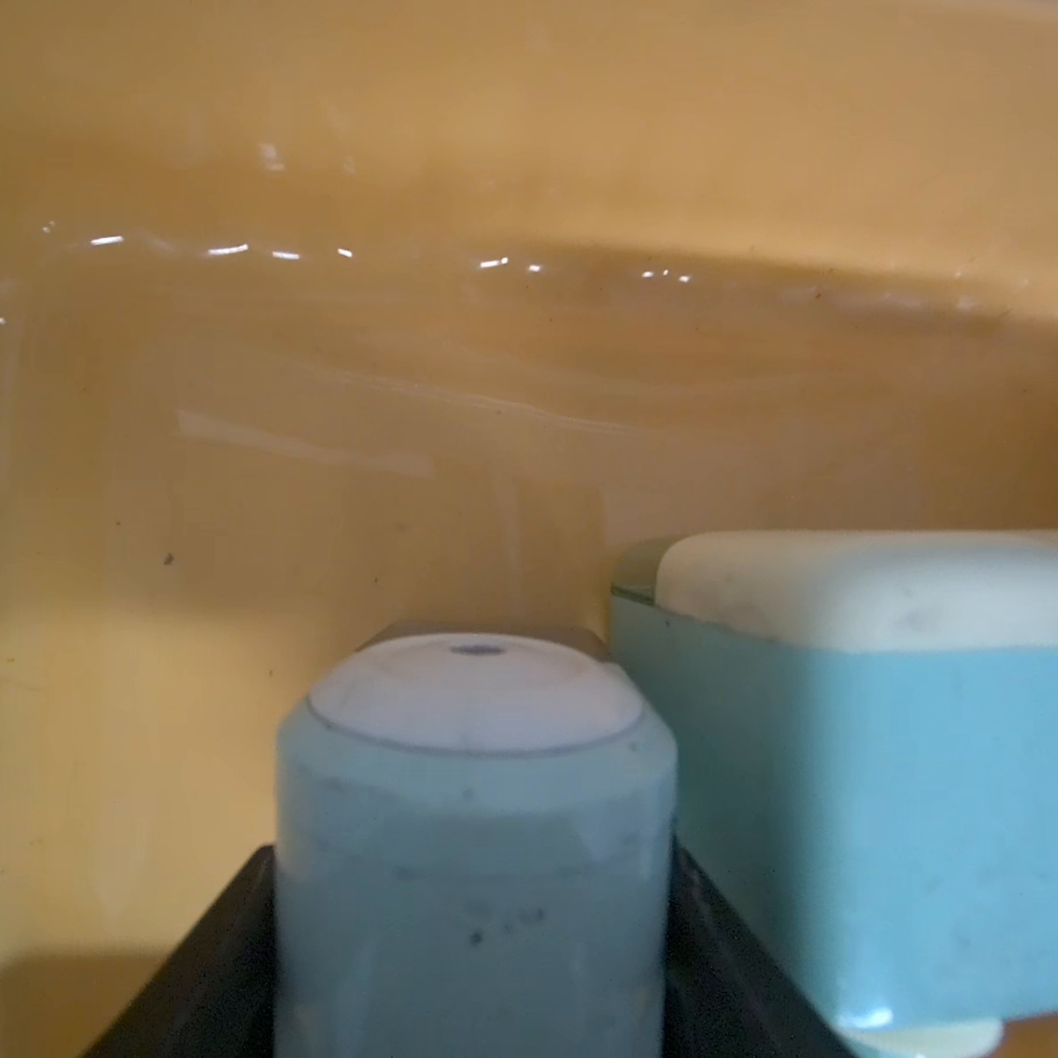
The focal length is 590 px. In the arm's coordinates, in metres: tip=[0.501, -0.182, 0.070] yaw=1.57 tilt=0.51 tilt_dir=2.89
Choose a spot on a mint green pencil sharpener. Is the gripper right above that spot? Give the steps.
Mint green pencil sharpener: at (470, 825)
Spot straight below the gripper: (461, 873)
Offset right in the image: about -0.003 m
Offset up in the image: about 0.021 m
Image right, in the arm's axes = (cos(yaw), sin(yaw)) = (cos(1.57), sin(1.57)) = (0.001, 1.000)
Image up, in the arm's axes = (-sin(yaw), cos(yaw)) = (-1.000, 0.001)
Move = offset right * image right + offset up * image up = -0.003 * (0.001, 1.000) + 0.021 * (-1.000, 0.001) = (-0.021, -0.003) m
Goal = tip + move = (0.501, -0.182) + (-0.021, -0.003) = (0.480, -0.185) m
Length of the move = sqrt((-0.021)^2 + (-0.003)^2) = 0.021 m
Lined up (within 0.02 m)? 0.021 >= 0.02, so no
